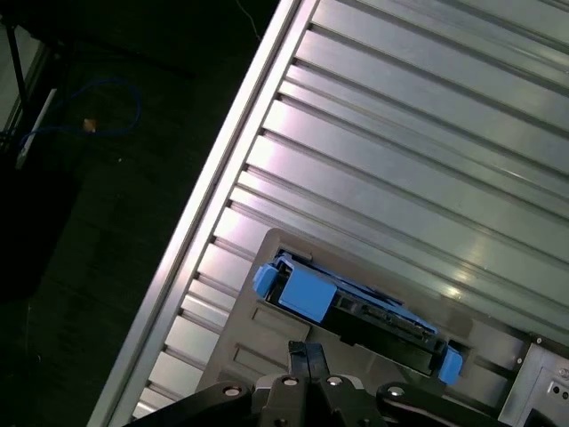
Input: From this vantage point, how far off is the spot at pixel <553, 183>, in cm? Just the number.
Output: 34.1
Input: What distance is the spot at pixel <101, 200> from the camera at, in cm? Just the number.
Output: 114.3
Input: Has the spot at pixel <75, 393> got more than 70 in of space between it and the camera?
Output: No
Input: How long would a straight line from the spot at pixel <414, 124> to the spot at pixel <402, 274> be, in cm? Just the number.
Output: 14.8
